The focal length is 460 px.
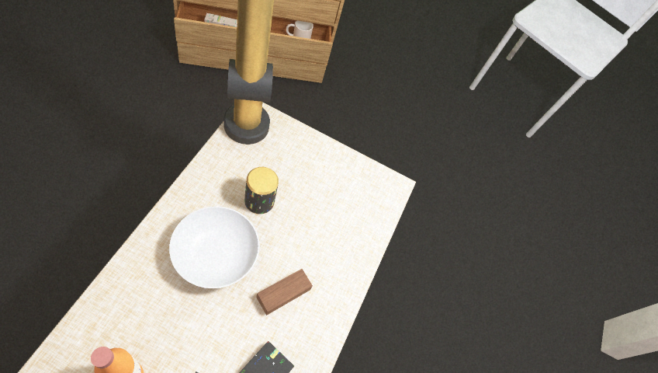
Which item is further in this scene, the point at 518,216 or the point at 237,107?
the point at 518,216

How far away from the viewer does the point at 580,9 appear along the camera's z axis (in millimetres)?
2182

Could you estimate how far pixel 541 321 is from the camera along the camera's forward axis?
185.5 cm

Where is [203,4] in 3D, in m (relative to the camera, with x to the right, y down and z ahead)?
(-0.533, -0.774, 1.955)

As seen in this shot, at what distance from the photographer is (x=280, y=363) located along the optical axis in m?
0.946

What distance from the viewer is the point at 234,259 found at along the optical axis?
1057 millimetres

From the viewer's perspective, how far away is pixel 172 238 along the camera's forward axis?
3.287 ft

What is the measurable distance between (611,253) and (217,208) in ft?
6.149

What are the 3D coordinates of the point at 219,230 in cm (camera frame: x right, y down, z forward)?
(-25.6, 10.3, 108.0)

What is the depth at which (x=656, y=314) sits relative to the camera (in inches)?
65.21

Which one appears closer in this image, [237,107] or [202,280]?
[202,280]

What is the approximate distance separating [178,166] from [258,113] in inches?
32.92

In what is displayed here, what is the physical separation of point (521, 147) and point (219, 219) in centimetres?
175.5

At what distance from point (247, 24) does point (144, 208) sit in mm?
1072

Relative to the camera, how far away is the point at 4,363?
142.1 cm

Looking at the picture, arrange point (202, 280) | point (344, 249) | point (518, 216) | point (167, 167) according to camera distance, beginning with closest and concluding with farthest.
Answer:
point (202, 280) → point (344, 249) → point (167, 167) → point (518, 216)

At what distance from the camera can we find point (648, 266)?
2.097 meters

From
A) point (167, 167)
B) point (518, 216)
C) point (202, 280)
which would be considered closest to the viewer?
point (202, 280)

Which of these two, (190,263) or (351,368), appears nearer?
(190,263)

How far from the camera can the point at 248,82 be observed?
1052 millimetres

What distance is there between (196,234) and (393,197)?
51.3 centimetres

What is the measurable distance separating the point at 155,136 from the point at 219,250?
1.040 meters

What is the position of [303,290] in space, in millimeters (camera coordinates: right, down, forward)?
(-56, 231, 1026)
